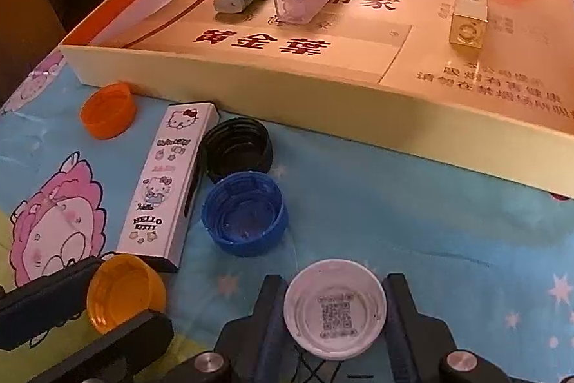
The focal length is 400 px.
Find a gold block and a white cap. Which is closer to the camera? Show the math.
Gold block: at (468, 29), depth: about 18.0 cm
White cap: at (335, 305), depth: about 11.9 cm
Depths: 11.9 < 18.0
Answer: white cap
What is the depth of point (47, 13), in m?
0.253
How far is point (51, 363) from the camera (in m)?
0.115
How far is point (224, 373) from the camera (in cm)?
7.5
